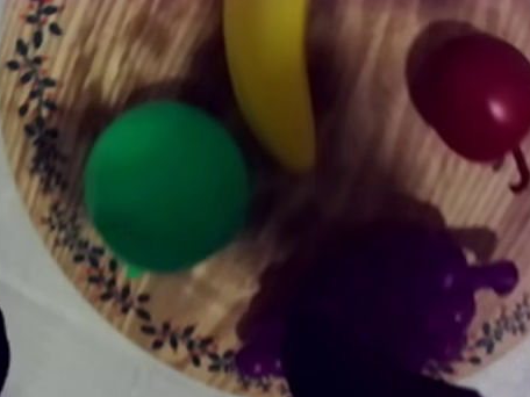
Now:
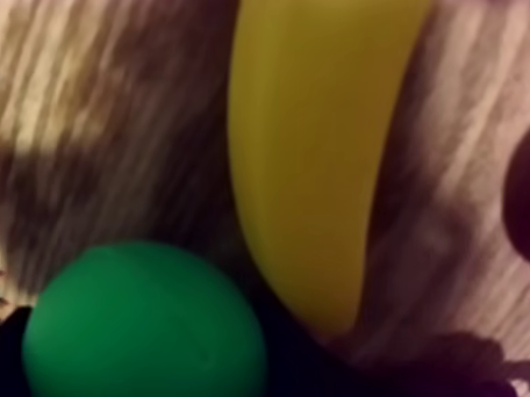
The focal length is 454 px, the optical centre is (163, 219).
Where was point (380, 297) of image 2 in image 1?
[335, 161]
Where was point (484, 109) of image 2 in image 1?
[381, 26]
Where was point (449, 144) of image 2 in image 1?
[362, 49]
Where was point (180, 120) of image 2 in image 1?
[198, 42]
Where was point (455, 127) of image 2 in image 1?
[364, 38]
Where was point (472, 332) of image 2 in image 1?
[412, 195]
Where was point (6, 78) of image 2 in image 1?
[91, 18]
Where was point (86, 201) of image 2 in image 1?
[136, 97]
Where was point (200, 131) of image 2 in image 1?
[209, 48]
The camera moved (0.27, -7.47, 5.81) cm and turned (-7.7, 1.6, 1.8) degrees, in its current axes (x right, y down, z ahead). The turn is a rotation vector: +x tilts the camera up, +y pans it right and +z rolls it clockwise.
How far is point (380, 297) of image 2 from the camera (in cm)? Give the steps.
Same point in image 1: (335, 161)
Lens distortion: too large to triangulate
Depth ≈ 12.2 cm
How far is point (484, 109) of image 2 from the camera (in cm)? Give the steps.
Same point in image 1: (381, 26)
Lens distortion: too large to triangulate
Depth ≈ 8.9 cm
